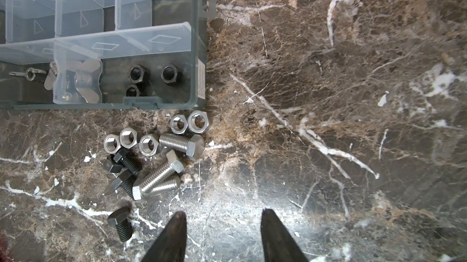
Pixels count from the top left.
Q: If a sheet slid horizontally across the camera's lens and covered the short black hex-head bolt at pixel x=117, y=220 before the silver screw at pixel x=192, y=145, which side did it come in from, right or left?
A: left
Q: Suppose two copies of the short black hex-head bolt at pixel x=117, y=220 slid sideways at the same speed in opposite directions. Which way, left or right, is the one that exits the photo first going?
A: left
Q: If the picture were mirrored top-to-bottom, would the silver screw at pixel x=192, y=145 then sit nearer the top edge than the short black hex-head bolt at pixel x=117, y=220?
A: no
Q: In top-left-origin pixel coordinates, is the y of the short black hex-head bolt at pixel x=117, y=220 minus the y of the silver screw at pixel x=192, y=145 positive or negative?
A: positive
